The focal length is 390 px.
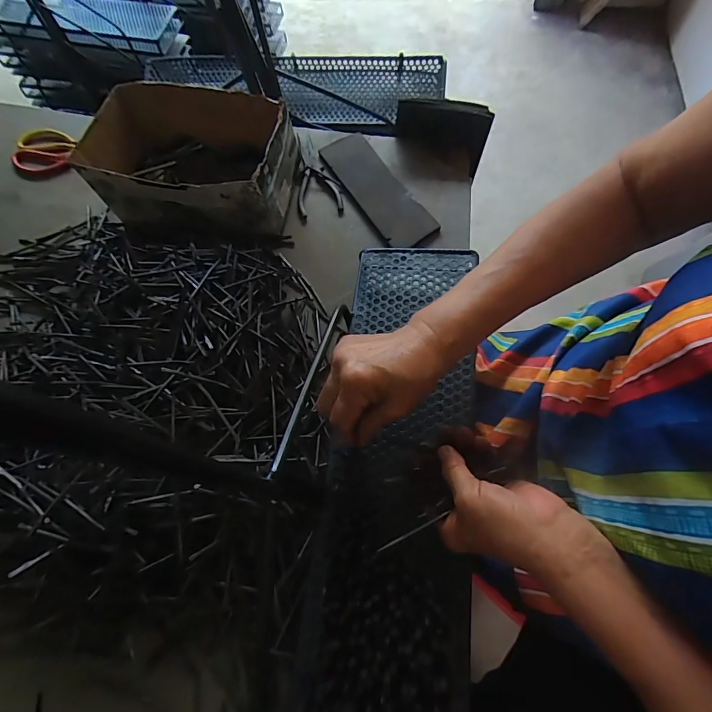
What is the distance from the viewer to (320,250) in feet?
1.967

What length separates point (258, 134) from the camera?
0.615m

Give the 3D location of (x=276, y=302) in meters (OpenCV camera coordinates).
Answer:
(-0.112, -0.075, 0.544)

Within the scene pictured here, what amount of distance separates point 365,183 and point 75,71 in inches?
51.69

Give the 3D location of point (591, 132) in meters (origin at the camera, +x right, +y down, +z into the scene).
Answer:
(0.892, -0.846, 1.463)

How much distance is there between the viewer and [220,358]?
0.444 m

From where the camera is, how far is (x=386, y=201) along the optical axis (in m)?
0.612

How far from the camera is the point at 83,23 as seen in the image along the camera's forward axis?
112.2 centimetres

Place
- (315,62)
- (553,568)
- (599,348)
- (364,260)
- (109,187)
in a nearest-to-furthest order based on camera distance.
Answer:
(553,568) < (599,348) < (364,260) < (109,187) < (315,62)

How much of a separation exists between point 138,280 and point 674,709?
604 mm

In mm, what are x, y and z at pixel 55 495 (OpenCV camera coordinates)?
(-292, 136, 375)

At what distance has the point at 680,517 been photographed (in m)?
0.216

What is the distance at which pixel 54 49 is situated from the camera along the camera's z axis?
3.987ft

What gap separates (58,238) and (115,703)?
64.6cm

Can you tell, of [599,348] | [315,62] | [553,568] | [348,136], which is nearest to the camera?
[553,568]

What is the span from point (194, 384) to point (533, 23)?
2193 millimetres

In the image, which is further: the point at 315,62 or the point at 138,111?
the point at 315,62

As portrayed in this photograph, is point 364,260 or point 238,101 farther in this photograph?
point 238,101

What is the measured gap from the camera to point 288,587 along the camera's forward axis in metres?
0.388

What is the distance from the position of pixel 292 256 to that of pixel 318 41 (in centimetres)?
186.6

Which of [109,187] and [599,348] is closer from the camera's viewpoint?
[599,348]

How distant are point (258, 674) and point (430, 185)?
0.680 metres

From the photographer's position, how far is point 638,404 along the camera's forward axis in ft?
0.854
